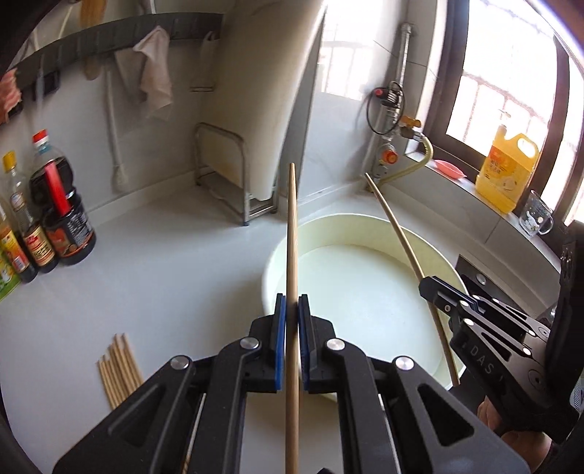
[INFO] camera-to-surface at [231, 357] distance: 0.066 metres
[INFO] estimated 3D distance, the surface at [124, 124] to the surface at [306, 283]: 0.464 metres
[INFO] the surface at [306, 283] depth (from camera): 0.304 metres
